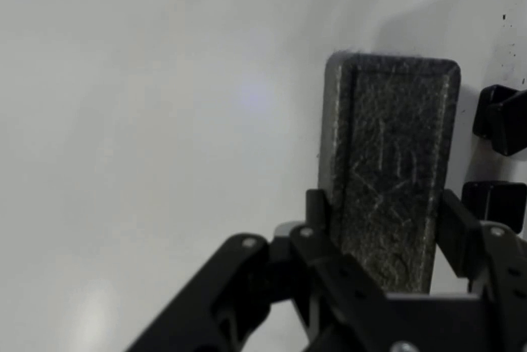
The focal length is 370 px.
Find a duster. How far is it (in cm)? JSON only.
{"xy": [395, 139], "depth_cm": 15.4}
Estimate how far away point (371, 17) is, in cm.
19.6
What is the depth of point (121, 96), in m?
0.163
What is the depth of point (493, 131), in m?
0.221
